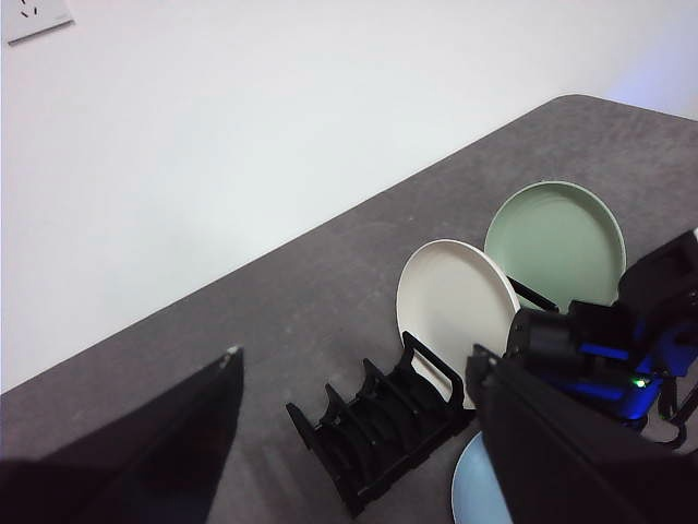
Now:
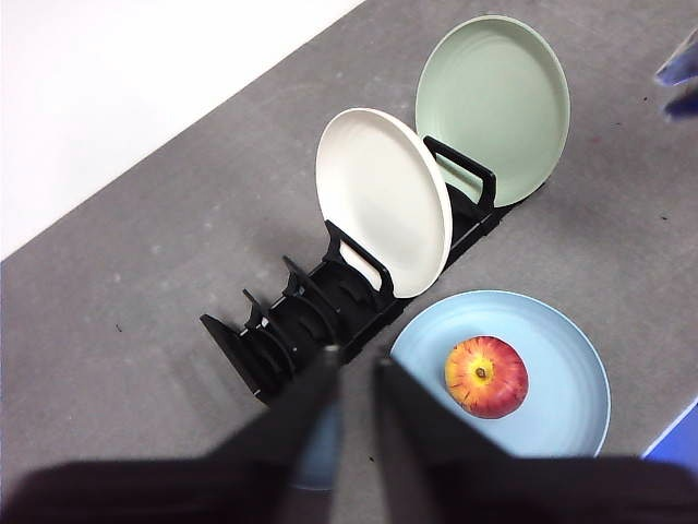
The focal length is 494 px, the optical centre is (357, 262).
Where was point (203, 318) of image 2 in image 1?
[288, 405]
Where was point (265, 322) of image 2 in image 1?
[338, 420]
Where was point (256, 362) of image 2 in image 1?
[331, 455]
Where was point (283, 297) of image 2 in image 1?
[356, 398]
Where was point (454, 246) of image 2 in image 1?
hidden
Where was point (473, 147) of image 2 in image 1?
[536, 284]
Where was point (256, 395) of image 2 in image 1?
[336, 482]
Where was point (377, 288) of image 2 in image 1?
[447, 399]
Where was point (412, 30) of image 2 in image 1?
[476, 188]
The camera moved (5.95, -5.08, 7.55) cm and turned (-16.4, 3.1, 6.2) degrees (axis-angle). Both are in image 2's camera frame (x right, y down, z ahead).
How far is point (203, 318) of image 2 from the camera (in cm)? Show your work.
Same point in image 1: (288, 405)
Lens distortion: small
Corrected for the turn = (288, 405) rotated by (16.4, -3.1, -6.2) degrees = (272, 268)
Disparity in x = 272 - 203 = 69 px
Pixels from centre = 272 - 357 = -85 px
Depth = (focal length × move right - pixels from centre × move ahead) / disparity = (494 × 5.95 - (-85) × 7.55) / 69 = (2939.3 - (-641.75)) / 69 = 3581.05 / 69 = 51.9 cm
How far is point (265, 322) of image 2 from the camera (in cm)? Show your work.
Same point in image 1: (338, 420)
Lens distortion: small
Corrected for the turn = (338, 420) rotated by (16.4, -3.1, -6.2) degrees = (322, 276)
Disparity in x = 322 - 265 = 57 px
Pixels from centre = 322 - 357 = -35 px
Depth = (focal length × move right - pixels from centre × move ahead) / disparity = (494 × 5.95 - (-35) × 7.55) / 57 = (2939.3 - (-264.25)) / 57 = 3203.55 / 57 = 56.2 cm
